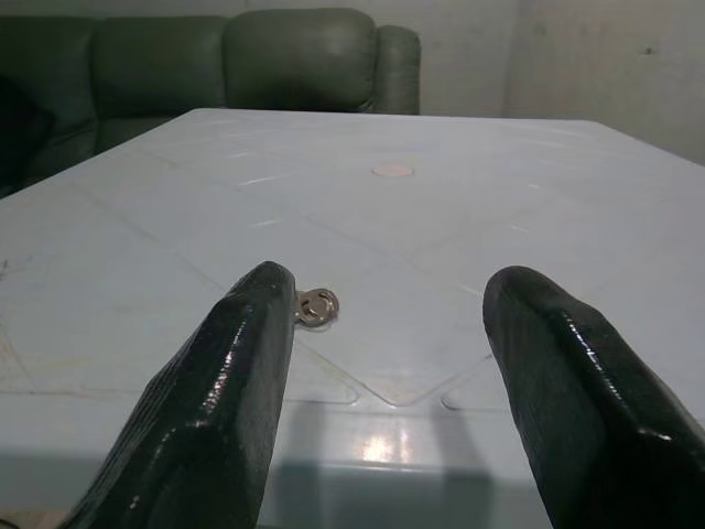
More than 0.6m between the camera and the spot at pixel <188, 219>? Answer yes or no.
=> no
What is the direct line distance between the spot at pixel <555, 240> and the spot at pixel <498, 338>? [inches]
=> about 11.9in
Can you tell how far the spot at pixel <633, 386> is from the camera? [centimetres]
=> about 6.1cm
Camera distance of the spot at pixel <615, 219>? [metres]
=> about 0.407m
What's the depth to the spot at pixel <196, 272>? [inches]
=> about 12.4in
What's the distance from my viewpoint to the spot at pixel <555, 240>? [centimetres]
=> about 36.7cm
